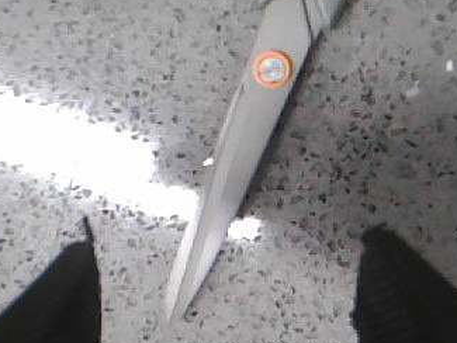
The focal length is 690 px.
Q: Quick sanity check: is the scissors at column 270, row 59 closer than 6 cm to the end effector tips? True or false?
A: False
